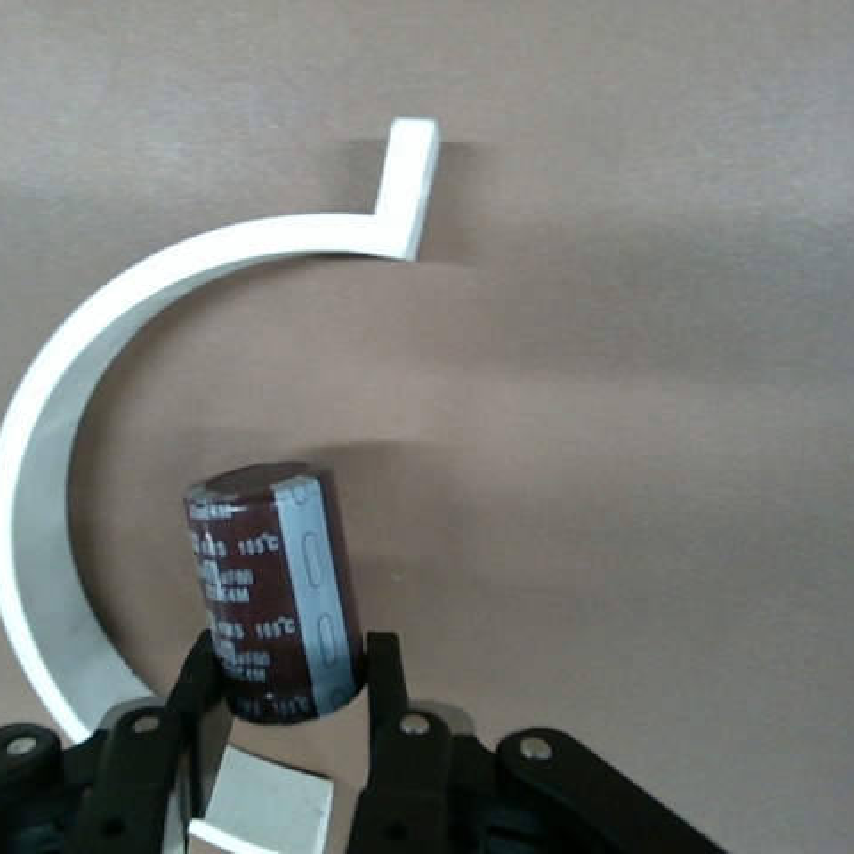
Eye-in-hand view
Reading the objects left to right like words in a sentence, does the dark brown capacitor come before or after the white curved bracket? Answer: after
To switch this shot from landscape to portrait, suppose you rotate it a quarter turn to the right, clockwise. Would the dark brown capacitor then sit below or above the white curved bracket? Answer: below
